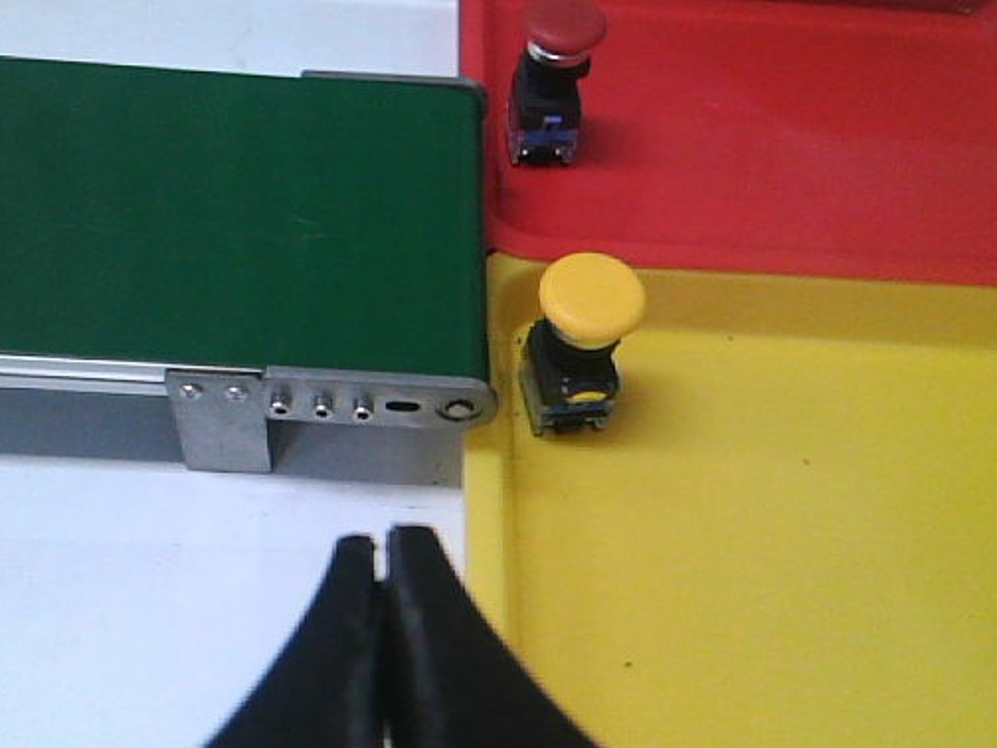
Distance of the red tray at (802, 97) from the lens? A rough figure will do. 52 centimetres
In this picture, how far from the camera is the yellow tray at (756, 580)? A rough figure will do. 36 centimetres
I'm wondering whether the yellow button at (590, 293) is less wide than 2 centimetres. nope
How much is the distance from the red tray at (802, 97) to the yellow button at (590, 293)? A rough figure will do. 26 centimetres
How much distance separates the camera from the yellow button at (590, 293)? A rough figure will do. 34 centimetres
